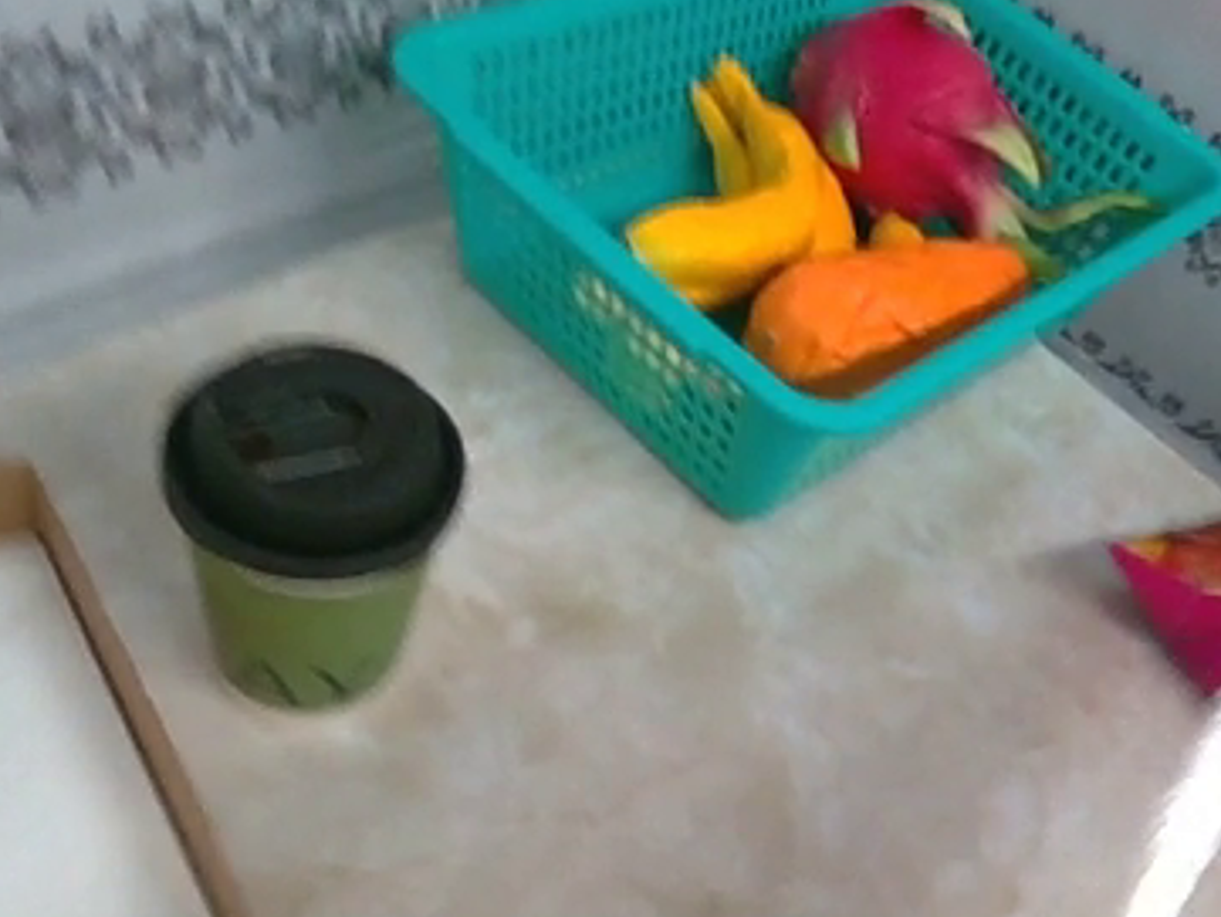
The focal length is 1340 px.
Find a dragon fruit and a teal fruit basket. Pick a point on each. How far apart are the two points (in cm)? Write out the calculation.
Dragon fruit: pixel (897, 93), depth ≈ 65.3 cm
Teal fruit basket: pixel (559, 93), depth ≈ 62.1 cm
Difference across the image ≈ 16.4 cm
Depth difference = 65.3 - 62.1 = 3.2 cm
Distance = √(difference across the image² + depth difference²) = √(16.4² + 3.2²) = 16.7 cm
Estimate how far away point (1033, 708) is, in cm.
56.1
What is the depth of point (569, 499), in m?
0.56
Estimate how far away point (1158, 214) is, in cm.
66.8
